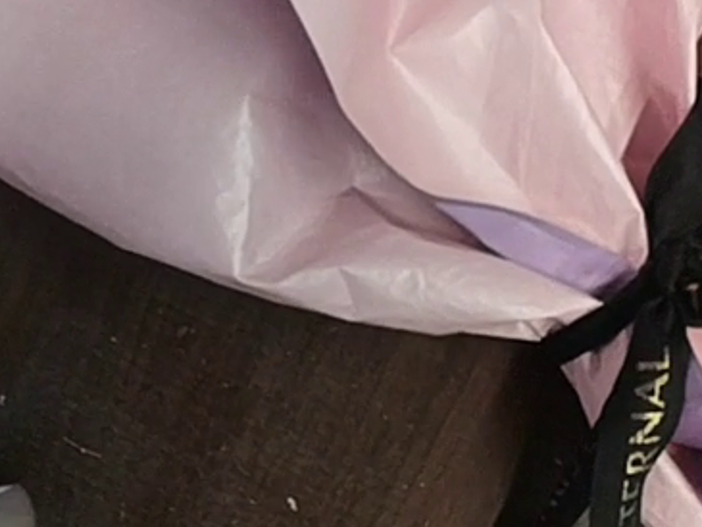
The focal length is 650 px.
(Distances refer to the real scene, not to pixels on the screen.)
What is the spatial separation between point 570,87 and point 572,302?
0.063 m

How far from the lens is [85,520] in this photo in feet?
0.757

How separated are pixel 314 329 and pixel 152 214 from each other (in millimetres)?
76

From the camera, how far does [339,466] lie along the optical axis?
22.4 cm

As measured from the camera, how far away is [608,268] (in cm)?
18.2

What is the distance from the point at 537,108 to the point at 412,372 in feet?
0.337

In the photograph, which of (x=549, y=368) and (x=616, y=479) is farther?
(x=549, y=368)

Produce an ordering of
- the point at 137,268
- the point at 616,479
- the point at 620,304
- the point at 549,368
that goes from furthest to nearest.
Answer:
the point at 137,268 > the point at 549,368 > the point at 620,304 > the point at 616,479

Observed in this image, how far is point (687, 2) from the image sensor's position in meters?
0.177

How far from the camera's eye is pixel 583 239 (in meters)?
0.182

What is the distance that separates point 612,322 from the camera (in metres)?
0.180

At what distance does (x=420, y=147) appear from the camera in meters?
0.178

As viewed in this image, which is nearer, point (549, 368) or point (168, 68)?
point (168, 68)

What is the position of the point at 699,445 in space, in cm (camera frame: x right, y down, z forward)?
(10.1, 5.2, 16.4)

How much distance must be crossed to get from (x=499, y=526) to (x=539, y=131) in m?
0.137

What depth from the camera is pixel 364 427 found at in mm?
225

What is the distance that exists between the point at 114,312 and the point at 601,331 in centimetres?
17.8

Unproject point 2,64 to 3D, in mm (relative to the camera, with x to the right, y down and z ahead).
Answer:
(-111, -64, 180)

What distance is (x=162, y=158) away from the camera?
7.34 inches

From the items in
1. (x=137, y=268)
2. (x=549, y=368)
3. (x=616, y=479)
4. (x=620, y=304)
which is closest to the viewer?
(x=616, y=479)

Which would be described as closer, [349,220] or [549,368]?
[349,220]

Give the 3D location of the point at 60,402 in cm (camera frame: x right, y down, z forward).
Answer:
(-11.8, 5.4, 24.0)
